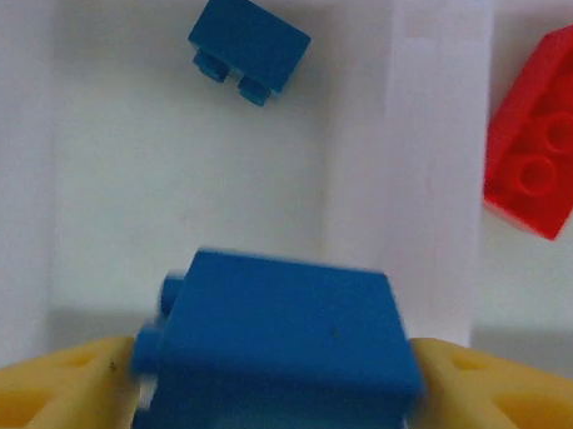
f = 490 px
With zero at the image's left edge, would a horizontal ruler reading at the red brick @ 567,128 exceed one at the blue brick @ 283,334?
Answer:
yes
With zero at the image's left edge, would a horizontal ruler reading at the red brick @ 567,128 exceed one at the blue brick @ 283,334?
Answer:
yes
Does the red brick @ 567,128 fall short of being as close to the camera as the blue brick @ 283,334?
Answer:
yes
